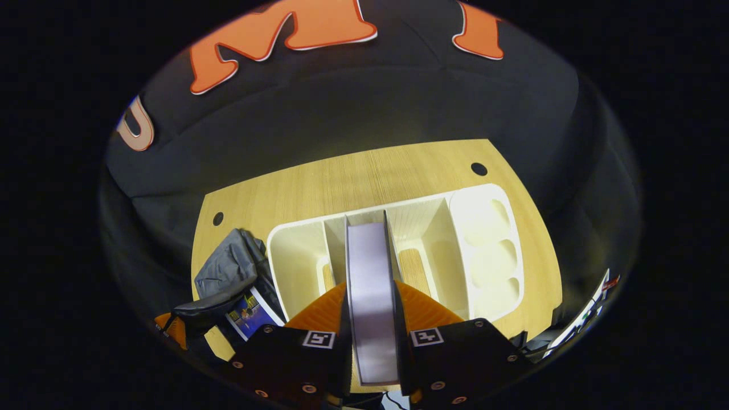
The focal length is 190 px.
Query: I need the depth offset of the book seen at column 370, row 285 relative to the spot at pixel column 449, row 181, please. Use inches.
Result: -12.5 inches
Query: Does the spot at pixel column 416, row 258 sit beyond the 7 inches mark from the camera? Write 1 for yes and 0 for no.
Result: 1
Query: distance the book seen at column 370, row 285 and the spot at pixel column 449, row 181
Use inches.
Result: 16.4 inches
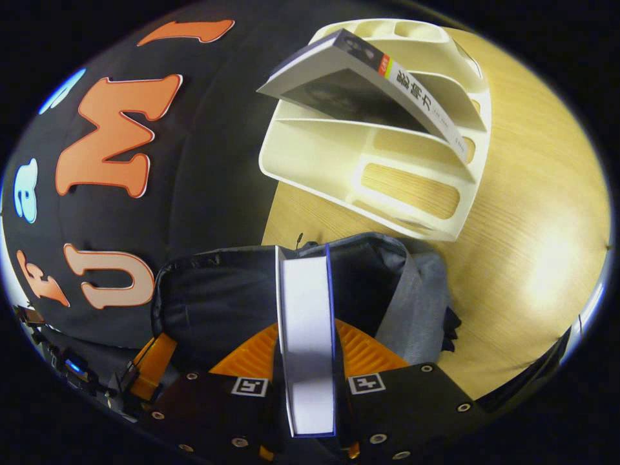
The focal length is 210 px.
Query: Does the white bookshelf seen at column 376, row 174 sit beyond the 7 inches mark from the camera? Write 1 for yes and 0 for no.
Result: 1
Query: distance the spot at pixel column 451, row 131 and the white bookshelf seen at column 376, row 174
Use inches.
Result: 7.1 inches
